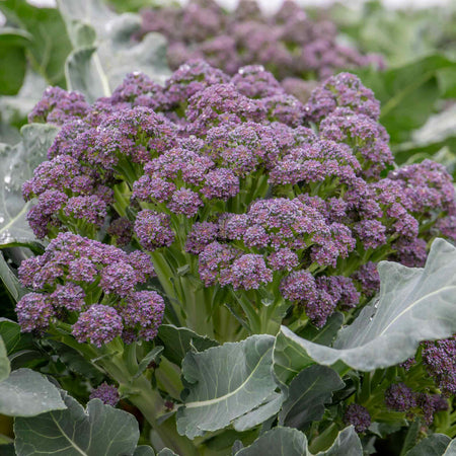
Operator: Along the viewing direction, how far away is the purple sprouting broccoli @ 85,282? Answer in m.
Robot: 0.441
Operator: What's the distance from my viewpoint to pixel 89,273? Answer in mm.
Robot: 437
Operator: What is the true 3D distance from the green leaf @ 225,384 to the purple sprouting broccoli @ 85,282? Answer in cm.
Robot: 8.8
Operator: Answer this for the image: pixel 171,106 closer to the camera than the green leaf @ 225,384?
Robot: Nope.
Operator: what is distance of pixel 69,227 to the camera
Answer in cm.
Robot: 48.4
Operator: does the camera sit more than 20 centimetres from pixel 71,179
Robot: Yep.
